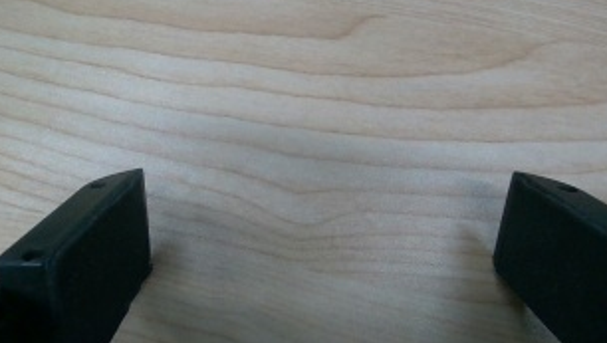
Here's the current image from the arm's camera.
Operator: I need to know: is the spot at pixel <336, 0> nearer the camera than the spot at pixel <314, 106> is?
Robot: nope
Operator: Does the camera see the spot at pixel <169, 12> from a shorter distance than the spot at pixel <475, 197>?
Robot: nope
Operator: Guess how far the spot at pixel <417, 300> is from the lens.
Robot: 9.9 cm
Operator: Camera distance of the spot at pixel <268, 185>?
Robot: 11.1 cm
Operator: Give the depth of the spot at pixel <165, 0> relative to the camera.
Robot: 14.1 cm
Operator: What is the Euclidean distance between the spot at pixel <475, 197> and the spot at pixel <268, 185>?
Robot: 5.3 cm
